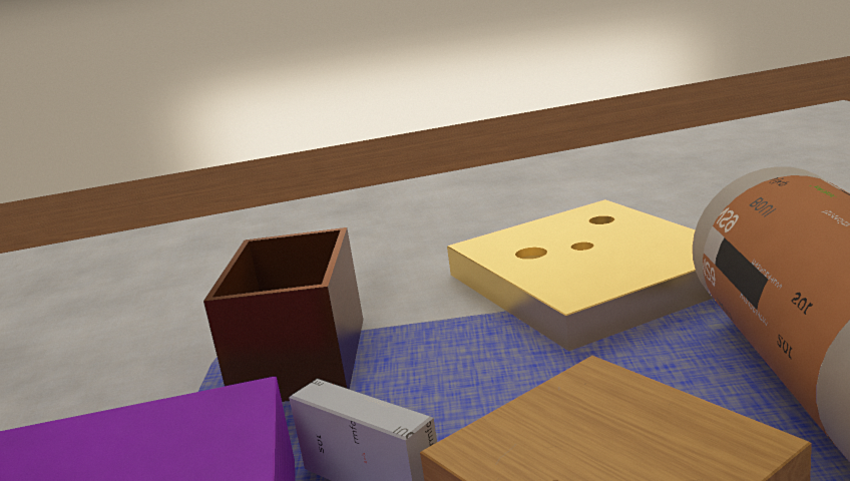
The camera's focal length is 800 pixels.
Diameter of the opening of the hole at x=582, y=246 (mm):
12
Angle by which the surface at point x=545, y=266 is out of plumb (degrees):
90
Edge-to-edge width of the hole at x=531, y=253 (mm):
17
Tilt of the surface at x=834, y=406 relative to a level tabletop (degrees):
88
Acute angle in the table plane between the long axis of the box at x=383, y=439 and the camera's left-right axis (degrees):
39
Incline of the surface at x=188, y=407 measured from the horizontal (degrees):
0
